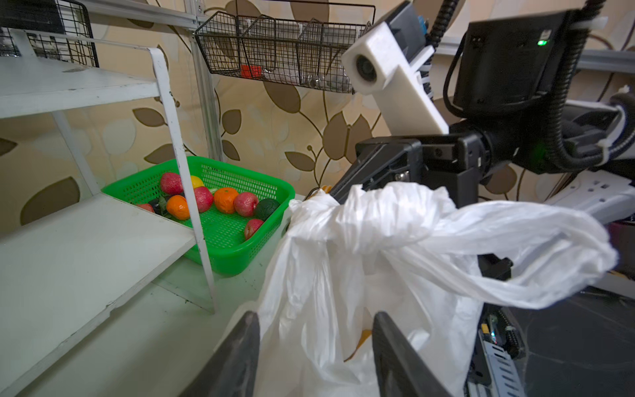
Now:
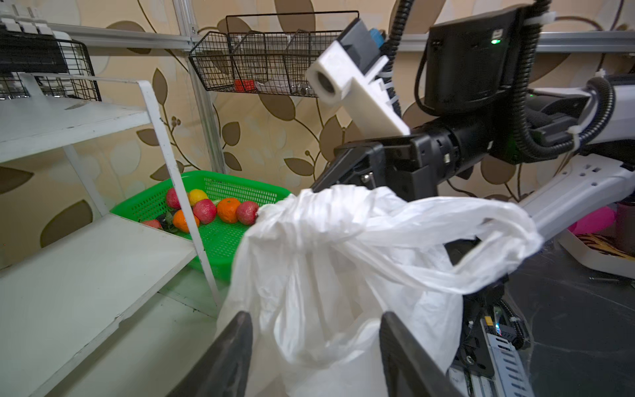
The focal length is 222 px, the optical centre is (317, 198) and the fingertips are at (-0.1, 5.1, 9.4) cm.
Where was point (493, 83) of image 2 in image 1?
[531, 87]
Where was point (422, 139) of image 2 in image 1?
[469, 138]
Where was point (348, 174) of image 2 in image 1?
[383, 171]
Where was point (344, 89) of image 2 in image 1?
[388, 78]
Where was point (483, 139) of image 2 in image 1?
[511, 145]
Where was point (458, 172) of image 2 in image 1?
[483, 178]
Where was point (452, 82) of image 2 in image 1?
[489, 83]
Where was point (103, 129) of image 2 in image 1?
[108, 97]
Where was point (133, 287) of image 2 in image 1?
[127, 274]
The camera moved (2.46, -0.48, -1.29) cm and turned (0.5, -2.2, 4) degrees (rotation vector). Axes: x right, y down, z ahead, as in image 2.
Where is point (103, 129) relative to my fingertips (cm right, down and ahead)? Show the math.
In image 1: (108, 97)
Lens distortion: small
Corrected for the turn = (108, 97) rotated by (-0.5, 2.2, -4) degrees = (118, 117)
Shift in x = 118 - 103 = 15 px
Pixels from centre = 118 - 317 = -199 px
Depth = (focal length * move right - pixels from centre * move ahead) / shift = (222 * 2.46 - (-199) * (-1.29)) / 15 = (546.12 - 256.71) / 15 = 289.41 / 15 = 19.3 cm
Right of the camera: about -18.7 cm
Down from the camera: about -5.6 cm
From the fingertips = (right, down, depth) - fingertips = (-18.7, -5.6, 19.3) - (-0.1, 5.1, 9.4) = (-18.6, -10.7, 9.9) cm
If I closed now, would that point be between the fingertips? no
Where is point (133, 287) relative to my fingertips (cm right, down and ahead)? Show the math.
In image 1: (127, 274)
Lens distortion: small
Corrected for the turn = (127, 274) rotated by (-0.5, 2.2, -4) degrees = (146, 286)
Shift in x = 146 - 133 = 13 px
Pixels from centre = 146 - 317 = -171 px
Depth = (focal length * move right - pixels from centre * move ahead) / shift = (222 * 2.46 - (-171) * (-1.29)) / 13 = (546.12 - 220.59) / 13 = 325.53 / 13 = 25.0 cm
Right of the camera: about -20.8 cm
Down from the camera: about 9.5 cm
From the fingertips = (right, down, depth) - fingertips = (-20.8, 9.5, 25.0) - (-0.1, 5.1, 9.4) = (-20.7, 4.4, 15.6) cm
If I closed now, would that point be between the fingertips? no
